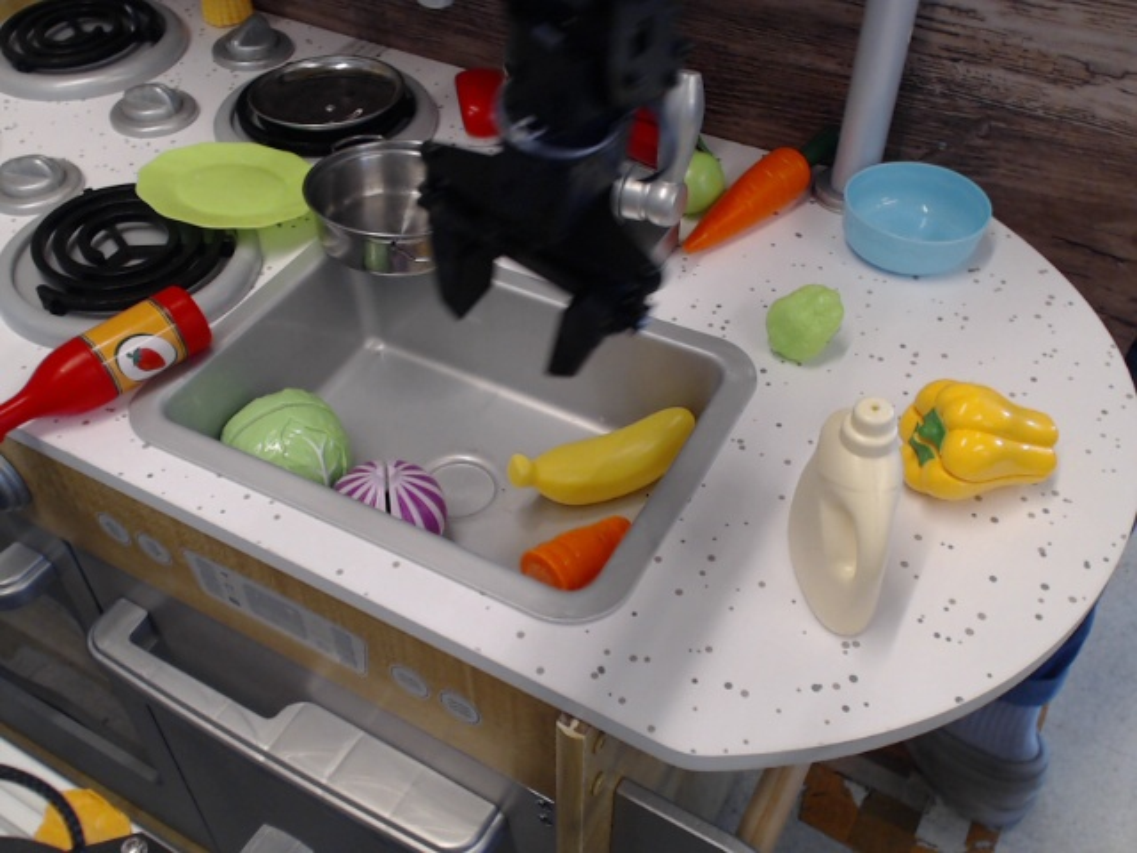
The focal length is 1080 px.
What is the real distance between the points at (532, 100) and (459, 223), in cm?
7.5
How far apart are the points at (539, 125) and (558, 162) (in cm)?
1.4
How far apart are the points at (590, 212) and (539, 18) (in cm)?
8.4
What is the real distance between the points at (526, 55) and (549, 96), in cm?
1.4
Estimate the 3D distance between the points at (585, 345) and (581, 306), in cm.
1.9
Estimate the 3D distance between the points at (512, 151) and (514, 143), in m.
0.016
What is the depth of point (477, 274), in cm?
43.7
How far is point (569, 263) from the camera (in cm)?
39.9
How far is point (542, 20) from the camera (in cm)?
32.0
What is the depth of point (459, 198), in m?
0.399
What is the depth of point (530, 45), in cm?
32.4
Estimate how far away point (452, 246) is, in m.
0.405
